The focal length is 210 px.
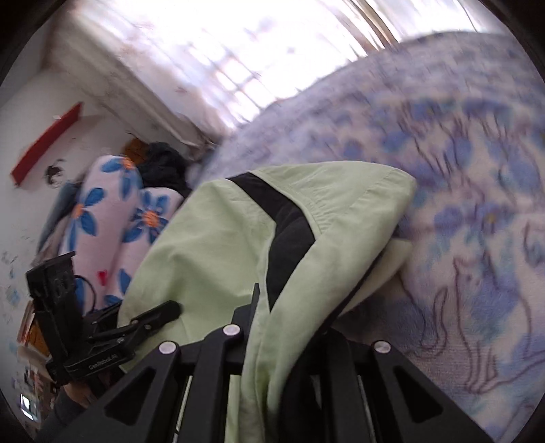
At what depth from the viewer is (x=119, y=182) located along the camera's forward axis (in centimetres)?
57.8

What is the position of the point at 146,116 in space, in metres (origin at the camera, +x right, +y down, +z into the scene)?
(-0.749, -0.703, 0.918)

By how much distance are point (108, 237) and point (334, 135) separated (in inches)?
28.26

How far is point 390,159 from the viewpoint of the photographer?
0.210 m

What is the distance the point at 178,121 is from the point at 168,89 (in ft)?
0.665

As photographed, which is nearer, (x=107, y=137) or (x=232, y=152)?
(x=232, y=152)

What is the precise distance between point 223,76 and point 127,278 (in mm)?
1016

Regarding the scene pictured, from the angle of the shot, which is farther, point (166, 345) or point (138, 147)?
point (138, 147)

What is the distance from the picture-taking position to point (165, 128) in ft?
3.156

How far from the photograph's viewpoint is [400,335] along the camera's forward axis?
0.122 metres

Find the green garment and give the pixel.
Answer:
[221,239]

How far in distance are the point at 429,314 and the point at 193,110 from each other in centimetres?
122.0

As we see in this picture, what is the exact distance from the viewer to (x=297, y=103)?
0.601 m

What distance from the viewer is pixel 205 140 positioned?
42.07 inches

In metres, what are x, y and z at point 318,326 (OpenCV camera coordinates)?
(0.017, 0.035, 0.073)

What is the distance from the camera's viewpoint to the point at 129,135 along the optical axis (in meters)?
1.145

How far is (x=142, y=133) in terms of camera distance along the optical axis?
1037mm

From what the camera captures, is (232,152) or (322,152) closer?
(322,152)
